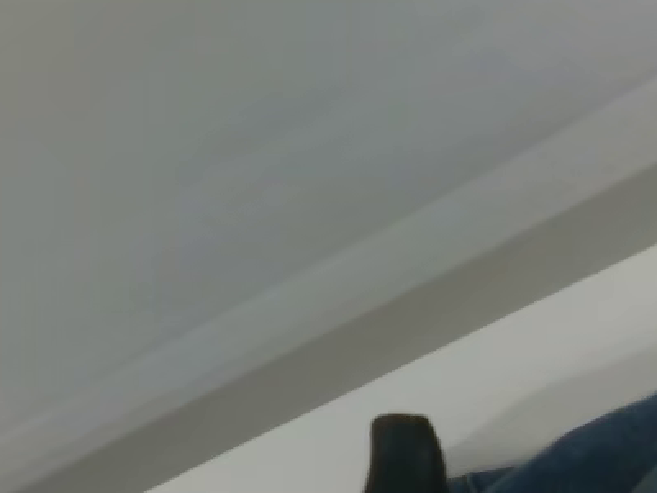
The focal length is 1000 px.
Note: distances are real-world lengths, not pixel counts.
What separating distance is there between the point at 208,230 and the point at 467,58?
0.137 metres

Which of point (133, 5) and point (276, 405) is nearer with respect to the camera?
point (133, 5)

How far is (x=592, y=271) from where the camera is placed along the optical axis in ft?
1.672

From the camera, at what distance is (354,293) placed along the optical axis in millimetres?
522

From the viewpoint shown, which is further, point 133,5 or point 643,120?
point 643,120

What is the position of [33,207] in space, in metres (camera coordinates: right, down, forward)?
(-0.122, -0.016, 0.413)

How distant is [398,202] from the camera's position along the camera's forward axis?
489 millimetres

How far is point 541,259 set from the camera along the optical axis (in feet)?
1.717

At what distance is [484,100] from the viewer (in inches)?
18.01

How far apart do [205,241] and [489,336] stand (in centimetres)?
15.2

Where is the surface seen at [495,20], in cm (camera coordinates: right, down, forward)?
(7.0, -9.5, 42.7)

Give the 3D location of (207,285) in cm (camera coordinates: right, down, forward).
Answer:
(-5.9, 1.9, 48.2)

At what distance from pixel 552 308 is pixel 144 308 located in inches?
7.91

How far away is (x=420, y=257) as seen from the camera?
518mm

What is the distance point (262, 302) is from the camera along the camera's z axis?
50.5cm

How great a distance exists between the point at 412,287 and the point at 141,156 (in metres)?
0.181

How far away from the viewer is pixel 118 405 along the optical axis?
20.69 inches

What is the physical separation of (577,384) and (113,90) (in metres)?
0.259

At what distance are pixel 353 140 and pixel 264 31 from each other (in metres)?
0.077

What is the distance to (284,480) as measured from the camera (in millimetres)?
500
